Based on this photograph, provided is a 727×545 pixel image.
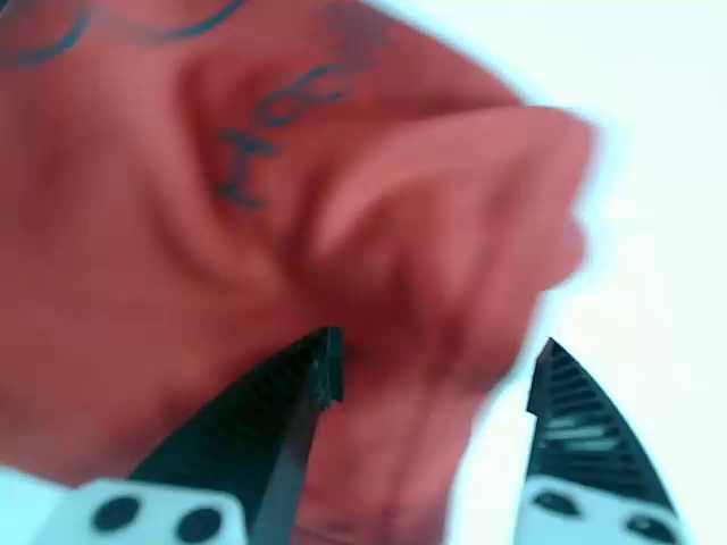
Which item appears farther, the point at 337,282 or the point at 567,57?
the point at 567,57

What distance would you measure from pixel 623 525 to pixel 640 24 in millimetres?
252

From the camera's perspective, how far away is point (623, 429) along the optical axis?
0.091m

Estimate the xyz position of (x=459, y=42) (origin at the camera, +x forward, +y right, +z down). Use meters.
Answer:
(0.221, 0.043, -0.095)

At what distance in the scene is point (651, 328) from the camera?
0.247m

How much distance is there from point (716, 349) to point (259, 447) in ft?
0.846

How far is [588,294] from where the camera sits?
23.8cm

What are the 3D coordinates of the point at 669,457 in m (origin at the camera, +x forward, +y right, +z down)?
(0.248, 0.150, 0.092)

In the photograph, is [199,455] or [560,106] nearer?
[199,455]

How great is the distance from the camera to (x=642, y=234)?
0.246m

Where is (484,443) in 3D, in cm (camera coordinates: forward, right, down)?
(22.0, 5.4, 7.6)

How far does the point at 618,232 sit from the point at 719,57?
110 mm

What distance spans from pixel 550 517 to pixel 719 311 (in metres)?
0.243

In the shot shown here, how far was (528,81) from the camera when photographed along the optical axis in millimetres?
230

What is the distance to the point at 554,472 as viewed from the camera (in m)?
0.082

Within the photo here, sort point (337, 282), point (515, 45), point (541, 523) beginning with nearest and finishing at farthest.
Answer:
point (541, 523), point (337, 282), point (515, 45)

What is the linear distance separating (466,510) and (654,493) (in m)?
0.157

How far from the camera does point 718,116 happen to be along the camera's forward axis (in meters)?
0.259

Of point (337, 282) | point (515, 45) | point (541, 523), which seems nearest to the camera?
point (541, 523)

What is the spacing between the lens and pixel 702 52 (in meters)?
0.257

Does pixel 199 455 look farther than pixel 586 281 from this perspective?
No

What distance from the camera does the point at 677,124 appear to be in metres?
0.252

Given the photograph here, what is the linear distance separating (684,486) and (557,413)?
0.697 feet
